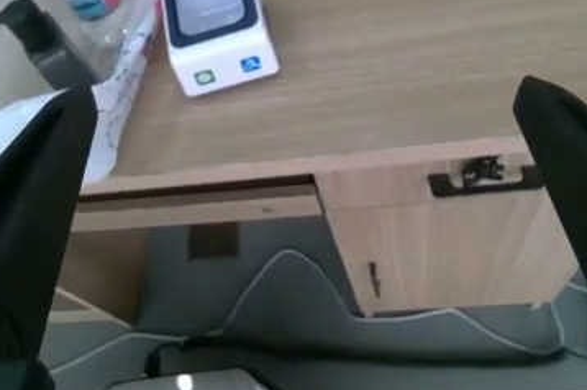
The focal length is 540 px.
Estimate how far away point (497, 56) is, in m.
0.484
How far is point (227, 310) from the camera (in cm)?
113.4
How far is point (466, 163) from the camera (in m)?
0.500
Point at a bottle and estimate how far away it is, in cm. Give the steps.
Position in the image: (53, 53)
Opposite edges: (32, 61), (61, 30)
Apparent size = sqrt((61 - 32)^2 + (61 - 30)^2) = 42 px
True size: about 3.7 cm
Distance = focal length * true size / apparent size = 540 * 3.7 / 42 = 47.6 cm
